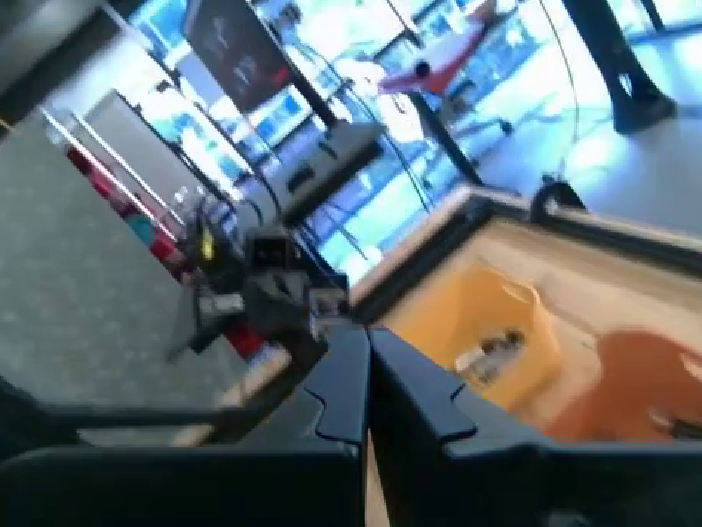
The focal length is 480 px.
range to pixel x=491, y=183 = 280.6 cm.
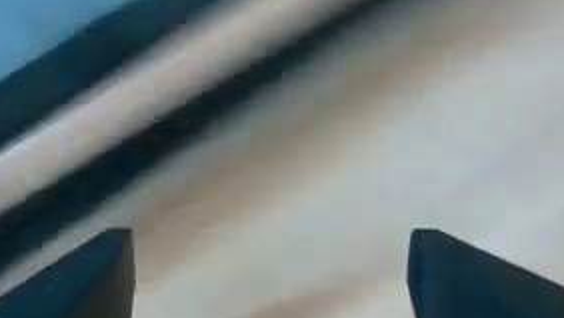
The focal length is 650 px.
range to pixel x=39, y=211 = 27.4 cm.
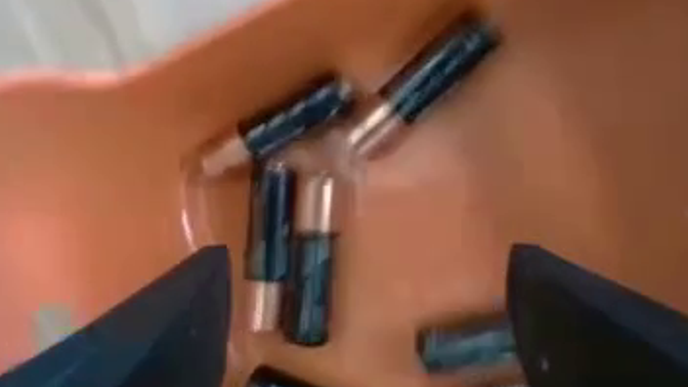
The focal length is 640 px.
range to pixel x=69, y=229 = 15.6 cm.
